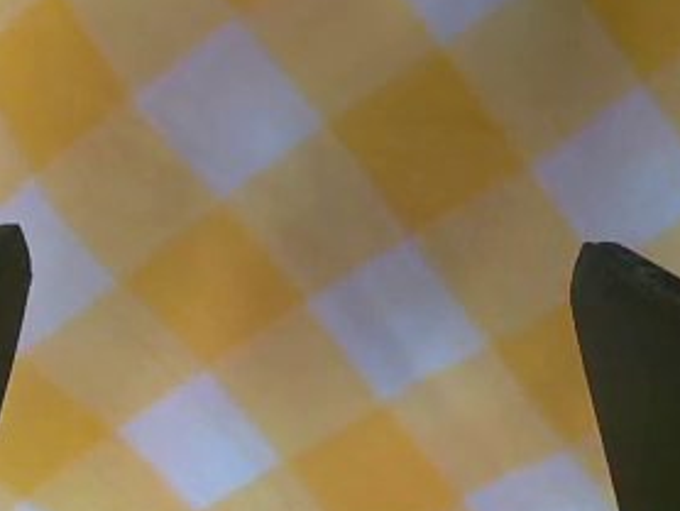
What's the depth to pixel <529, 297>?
roughly 7.4 in
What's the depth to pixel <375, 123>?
roughly 7.1 in
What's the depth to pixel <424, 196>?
roughly 7.2 in
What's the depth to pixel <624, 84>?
roughly 6.7 in
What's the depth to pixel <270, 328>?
roughly 7.8 in
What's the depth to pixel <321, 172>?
roughly 7.3 in
